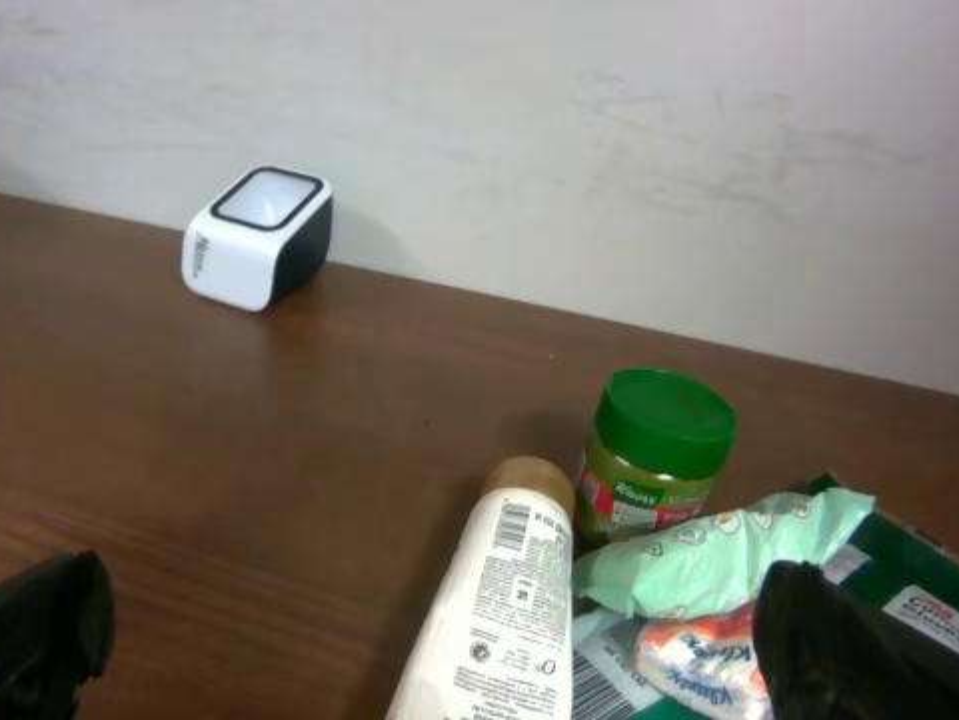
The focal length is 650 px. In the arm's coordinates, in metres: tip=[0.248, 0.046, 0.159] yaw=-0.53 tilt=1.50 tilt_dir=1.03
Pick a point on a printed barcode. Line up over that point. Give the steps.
Printed barcode: at (596, 691)
Where the gripper would land: below the image
Gap right in the image: about 0.090 m
Gap up in the image: about 0.097 m
Image right, in the arm's axes = (cos(yaw), sin(yaw)) = (cos(-0.53), sin(-0.53)) = (0.863, -0.506)
Image up, in the arm's axes = (-sin(yaw), cos(yaw)) = (0.506, 0.863)
Move = gap right * image right + gap up * image up = 0.090 * (0.863, -0.506) + 0.097 * (0.506, 0.863) = (0.127, 0.038) m
New position = tip + move = (0.248, 0.046) + (0.127, 0.038) = (0.375, 0.084) m
Length of the move = sqrt(0.127^2 + 0.038^2) = 0.133 m
Already lined up (within 0.02 m)? 0.133 >= 0.02, so no
